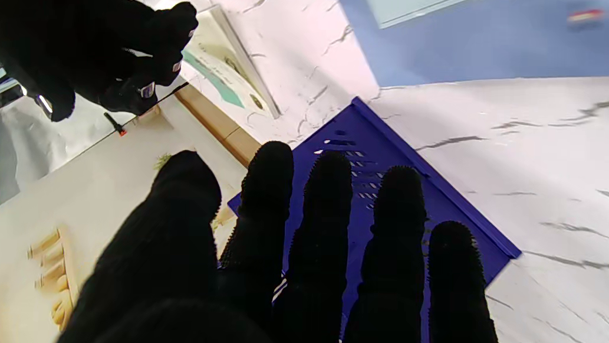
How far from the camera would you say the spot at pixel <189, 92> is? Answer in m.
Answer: about 1.135 m
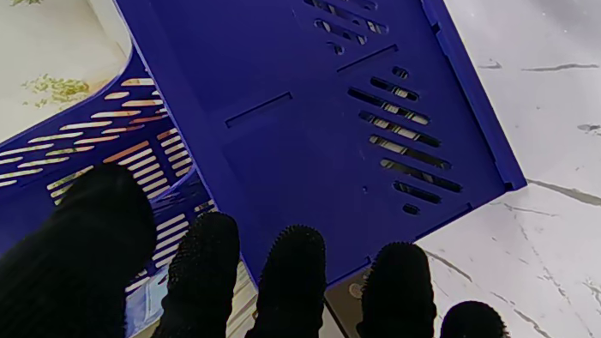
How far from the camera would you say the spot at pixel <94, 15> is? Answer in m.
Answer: about 0.819 m
